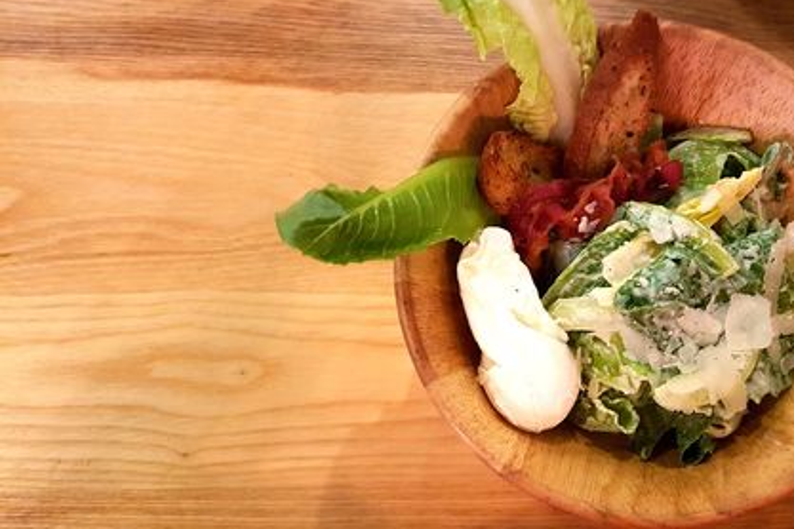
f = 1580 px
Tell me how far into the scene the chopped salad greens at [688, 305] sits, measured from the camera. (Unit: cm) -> 67.1 centimetres
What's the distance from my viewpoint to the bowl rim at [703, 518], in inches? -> 25.0 inches
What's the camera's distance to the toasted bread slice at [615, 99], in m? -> 0.703 metres
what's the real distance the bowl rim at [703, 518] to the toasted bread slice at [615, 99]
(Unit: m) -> 0.190 metres
